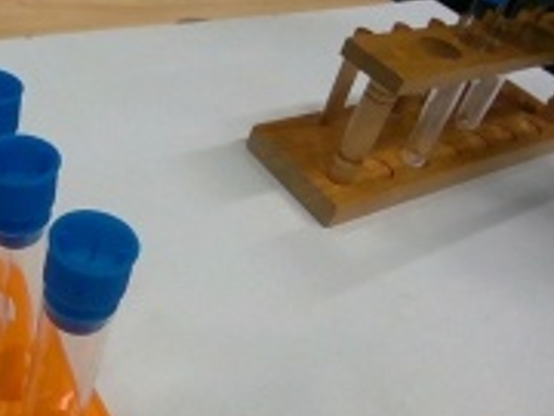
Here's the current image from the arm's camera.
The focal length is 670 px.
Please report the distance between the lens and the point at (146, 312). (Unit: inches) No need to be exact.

10 inches

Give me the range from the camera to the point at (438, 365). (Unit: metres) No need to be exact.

0.29 metres

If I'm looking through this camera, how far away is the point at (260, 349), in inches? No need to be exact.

10 inches

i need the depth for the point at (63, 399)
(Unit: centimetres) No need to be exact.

14 centimetres

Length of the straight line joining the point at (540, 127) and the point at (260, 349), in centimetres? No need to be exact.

29 centimetres

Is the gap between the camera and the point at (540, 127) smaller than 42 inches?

Yes

